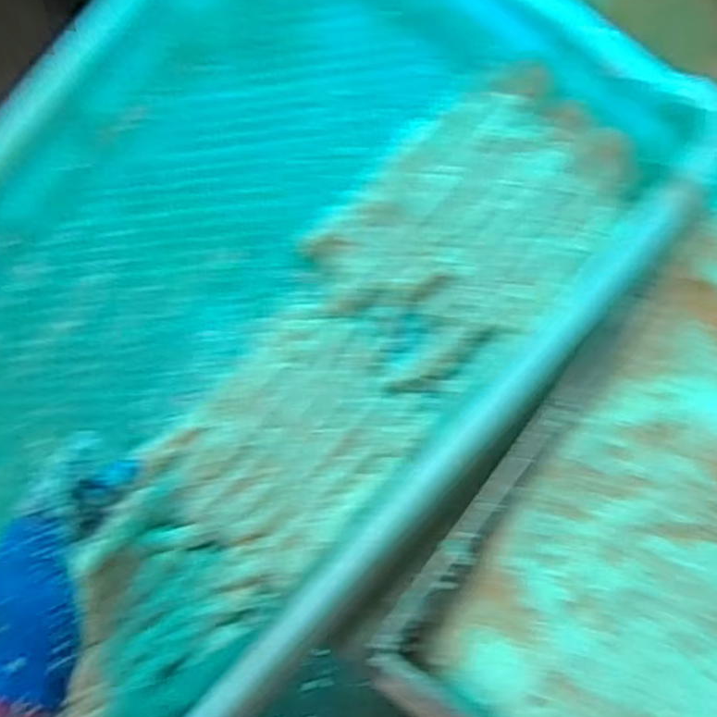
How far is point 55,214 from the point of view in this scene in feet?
1.95

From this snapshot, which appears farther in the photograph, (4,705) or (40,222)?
(40,222)

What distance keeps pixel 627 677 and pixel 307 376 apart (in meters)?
0.28

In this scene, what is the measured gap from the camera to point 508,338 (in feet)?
1.54

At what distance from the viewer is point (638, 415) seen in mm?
446

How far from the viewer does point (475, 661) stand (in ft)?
1.47

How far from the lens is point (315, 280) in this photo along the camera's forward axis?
0.53 meters

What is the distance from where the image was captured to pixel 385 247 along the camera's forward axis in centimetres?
51.3

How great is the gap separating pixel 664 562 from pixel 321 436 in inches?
9.19

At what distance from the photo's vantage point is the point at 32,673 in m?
0.39

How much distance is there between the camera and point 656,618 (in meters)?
0.42

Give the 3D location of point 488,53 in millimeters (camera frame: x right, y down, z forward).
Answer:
(92, -196, 533)

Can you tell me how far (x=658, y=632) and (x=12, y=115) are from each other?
0.55m

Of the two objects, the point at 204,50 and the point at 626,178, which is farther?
the point at 204,50

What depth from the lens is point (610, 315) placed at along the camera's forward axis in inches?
17.98

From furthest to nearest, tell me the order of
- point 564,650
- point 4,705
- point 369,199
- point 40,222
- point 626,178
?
point 40,222
point 369,199
point 626,178
point 564,650
point 4,705

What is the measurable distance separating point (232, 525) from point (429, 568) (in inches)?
5.33

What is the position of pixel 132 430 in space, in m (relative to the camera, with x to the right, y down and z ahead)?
(-0.148, 0.054, 0.534)

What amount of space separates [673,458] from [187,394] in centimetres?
32.6

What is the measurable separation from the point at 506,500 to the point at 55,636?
26.5 cm

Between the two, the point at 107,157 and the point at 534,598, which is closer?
the point at 534,598

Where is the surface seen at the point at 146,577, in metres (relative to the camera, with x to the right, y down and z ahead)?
(-0.136, 0.147, 0.498)

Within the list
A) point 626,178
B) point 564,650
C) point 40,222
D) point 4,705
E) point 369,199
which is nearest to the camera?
point 4,705
